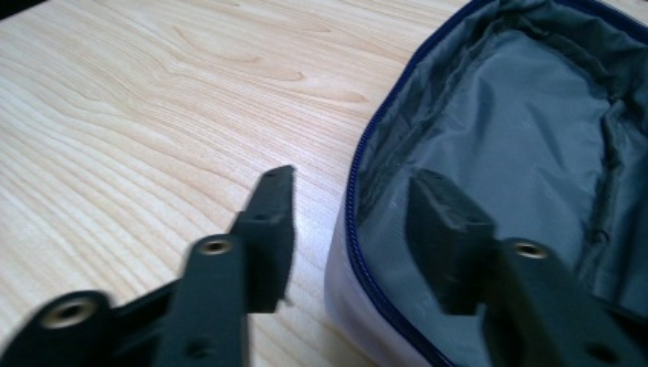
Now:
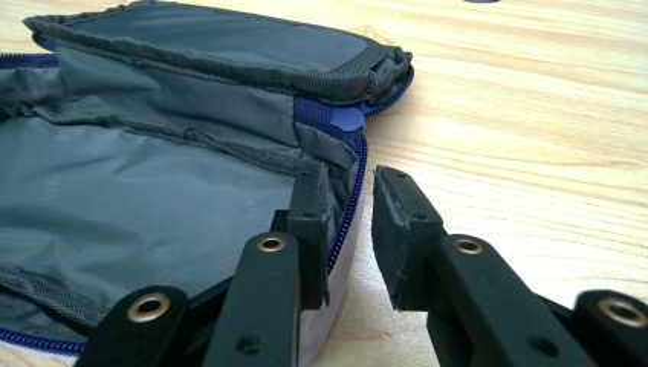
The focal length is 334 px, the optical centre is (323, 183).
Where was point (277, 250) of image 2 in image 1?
on the gripper
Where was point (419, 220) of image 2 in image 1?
on the gripper
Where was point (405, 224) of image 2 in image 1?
on the gripper
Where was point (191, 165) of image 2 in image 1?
hidden
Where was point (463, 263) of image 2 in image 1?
on the gripper
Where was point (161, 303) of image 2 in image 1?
on the gripper
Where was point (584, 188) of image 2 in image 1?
out of view
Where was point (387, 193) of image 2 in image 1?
on the gripper
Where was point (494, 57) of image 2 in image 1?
out of view
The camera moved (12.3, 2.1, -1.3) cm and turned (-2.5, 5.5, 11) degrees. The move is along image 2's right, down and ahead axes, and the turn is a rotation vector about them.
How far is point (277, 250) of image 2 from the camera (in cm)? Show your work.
Same point in image 1: it moves with the camera, so can't triangulate
Depth by eye ≈ 6.9 cm
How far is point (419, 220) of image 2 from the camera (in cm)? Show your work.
Same point in image 1: it moves with the camera, so can't triangulate
Depth by eye ≈ 7.3 cm
